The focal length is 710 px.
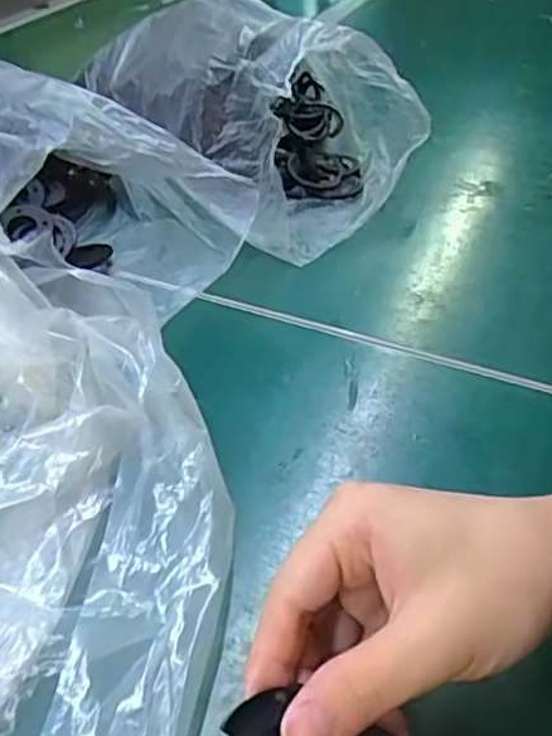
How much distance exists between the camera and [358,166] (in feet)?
2.063

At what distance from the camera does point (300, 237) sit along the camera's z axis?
21.94 inches

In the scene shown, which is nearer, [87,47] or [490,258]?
[490,258]

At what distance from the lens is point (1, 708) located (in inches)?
11.11

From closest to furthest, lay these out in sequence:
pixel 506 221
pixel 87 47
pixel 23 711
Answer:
pixel 23 711, pixel 506 221, pixel 87 47

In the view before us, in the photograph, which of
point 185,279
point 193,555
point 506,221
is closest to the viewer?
point 193,555

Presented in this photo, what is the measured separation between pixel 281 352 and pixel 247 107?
0.192 metres

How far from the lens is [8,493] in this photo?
33.3 centimetres

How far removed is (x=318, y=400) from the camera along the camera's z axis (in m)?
0.432

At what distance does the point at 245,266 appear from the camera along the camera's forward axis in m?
0.536

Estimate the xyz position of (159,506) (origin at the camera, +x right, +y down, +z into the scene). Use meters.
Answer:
(-0.055, 0.065, 0.340)

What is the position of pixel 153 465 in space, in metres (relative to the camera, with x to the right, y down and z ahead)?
(-0.061, 0.048, 0.356)

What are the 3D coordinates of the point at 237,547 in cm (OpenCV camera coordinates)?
(-1.9, 8.9, 35.8)

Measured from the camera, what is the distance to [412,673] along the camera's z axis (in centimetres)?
22.3

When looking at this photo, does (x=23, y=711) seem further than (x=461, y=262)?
No

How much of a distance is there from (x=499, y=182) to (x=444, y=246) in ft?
0.400

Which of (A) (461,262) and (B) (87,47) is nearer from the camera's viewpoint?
(A) (461,262)

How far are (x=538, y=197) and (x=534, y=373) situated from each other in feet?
0.748

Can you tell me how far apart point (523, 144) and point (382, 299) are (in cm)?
29.9

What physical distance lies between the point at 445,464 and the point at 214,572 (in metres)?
0.144

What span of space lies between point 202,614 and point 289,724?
96mm

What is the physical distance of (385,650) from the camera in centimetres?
22.5

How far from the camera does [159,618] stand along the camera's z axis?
12.26 inches
